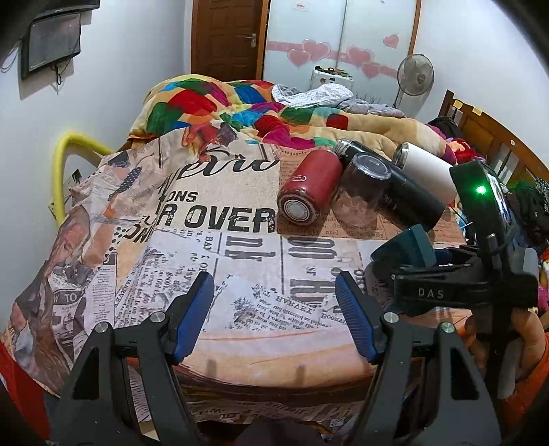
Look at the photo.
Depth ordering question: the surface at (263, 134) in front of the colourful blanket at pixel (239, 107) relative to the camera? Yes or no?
Yes
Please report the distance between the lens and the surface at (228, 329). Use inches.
7.1 in
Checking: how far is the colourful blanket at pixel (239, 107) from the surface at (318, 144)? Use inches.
16.1 in
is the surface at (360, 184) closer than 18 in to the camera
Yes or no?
Yes
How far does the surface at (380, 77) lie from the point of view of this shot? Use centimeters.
160.3 cm
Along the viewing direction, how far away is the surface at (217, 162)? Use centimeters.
35.6 cm
